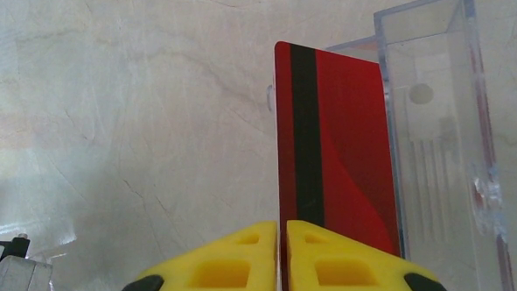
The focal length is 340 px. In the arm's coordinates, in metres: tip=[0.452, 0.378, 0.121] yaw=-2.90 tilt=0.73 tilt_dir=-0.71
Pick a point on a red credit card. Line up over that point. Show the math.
Red credit card: pixel (335, 173)
Going straight down, the gripper lands at: (369, 193)
Offset right in the picture ≈ 0.007 m, after correcting for the viewing angle (in raw pixels, the point is left of the landing spot)
Offset up in the picture ≈ 0.016 m
Picture right, in the arm's axes = (cos(yaw), sin(yaw)) = (cos(-2.90), sin(-2.90)) = (-0.971, -0.239)
Picture up, in the arm's axes = (-sin(yaw), cos(yaw)) = (0.239, -0.971)
Move = offset right × picture right + offset up × picture up = 0.007 × (-0.971, -0.239) + 0.016 × (0.239, -0.971) = (-0.003, -0.017) m
Target = tip + move = (0.452, 0.378) + (-0.003, -0.017) = (0.449, 0.361) m
Distance to move = √((-0.003)² + (-0.017)²) = 0.017 m
Already lined up (within 0.02 m)? 0.017 < 0.02, so yes
